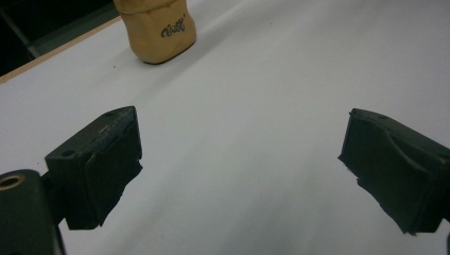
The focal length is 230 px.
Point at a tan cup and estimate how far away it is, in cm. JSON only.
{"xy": [158, 21], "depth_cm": 24.7}
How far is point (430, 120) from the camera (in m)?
0.156
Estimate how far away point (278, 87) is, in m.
0.209
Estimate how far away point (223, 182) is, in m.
0.152
